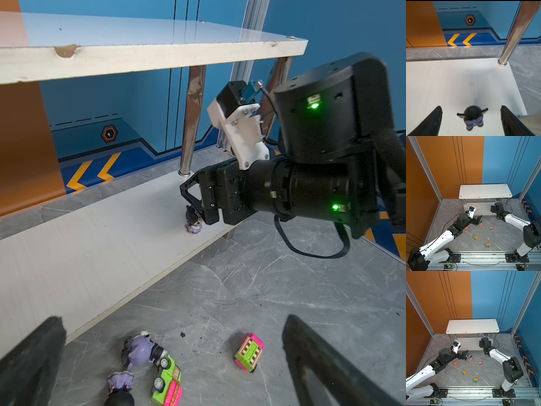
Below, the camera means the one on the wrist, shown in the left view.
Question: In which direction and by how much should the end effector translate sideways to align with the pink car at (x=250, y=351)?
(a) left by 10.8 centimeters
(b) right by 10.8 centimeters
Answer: b

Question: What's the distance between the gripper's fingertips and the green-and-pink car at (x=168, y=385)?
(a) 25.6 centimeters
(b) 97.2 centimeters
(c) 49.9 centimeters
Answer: a

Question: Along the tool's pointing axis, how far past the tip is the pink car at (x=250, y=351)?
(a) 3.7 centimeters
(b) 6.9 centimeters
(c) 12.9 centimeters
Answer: c

